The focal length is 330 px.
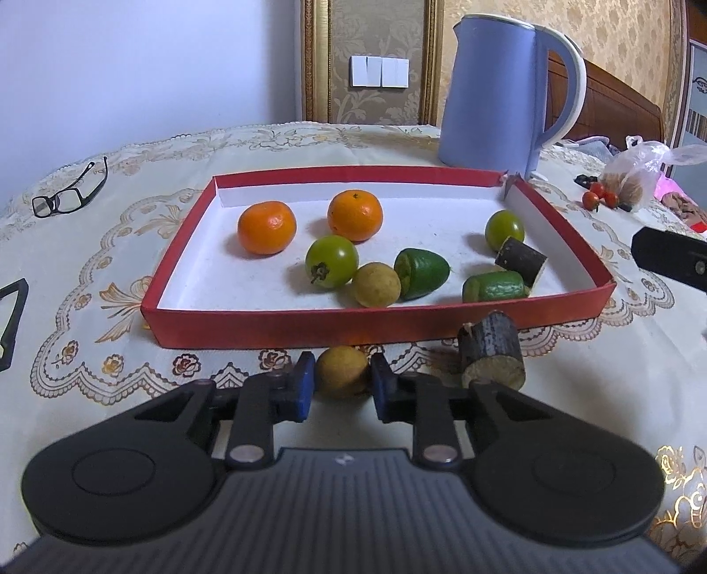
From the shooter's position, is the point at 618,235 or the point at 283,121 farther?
the point at 283,121

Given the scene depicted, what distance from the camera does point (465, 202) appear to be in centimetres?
32.2

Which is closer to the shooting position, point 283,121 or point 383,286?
point 383,286

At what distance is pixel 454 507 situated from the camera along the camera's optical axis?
0.144 feet

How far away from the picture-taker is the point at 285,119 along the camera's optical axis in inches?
33.92

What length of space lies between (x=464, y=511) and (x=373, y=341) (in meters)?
0.133

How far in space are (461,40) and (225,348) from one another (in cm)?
45.1

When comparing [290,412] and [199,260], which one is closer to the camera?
[290,412]

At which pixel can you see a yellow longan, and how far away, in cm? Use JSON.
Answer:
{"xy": [376, 285], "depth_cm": 18.9}

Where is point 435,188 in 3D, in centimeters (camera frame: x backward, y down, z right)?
(-32.0, -9.3, 9.4)

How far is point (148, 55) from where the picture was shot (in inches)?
23.92

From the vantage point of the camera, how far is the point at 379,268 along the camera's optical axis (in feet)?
0.636

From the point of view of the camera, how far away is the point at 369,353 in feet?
0.586

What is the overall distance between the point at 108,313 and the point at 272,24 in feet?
2.821

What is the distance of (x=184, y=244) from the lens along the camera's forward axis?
22.0 cm

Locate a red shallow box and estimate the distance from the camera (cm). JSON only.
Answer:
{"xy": [274, 324], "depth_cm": 16.0}

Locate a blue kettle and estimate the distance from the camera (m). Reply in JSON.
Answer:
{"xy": [500, 88], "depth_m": 0.324}

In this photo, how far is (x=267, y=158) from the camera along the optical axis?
0.421 m

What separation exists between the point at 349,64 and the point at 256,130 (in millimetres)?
386

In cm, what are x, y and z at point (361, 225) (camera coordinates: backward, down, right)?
(-24.4, -4.0, 1.3)
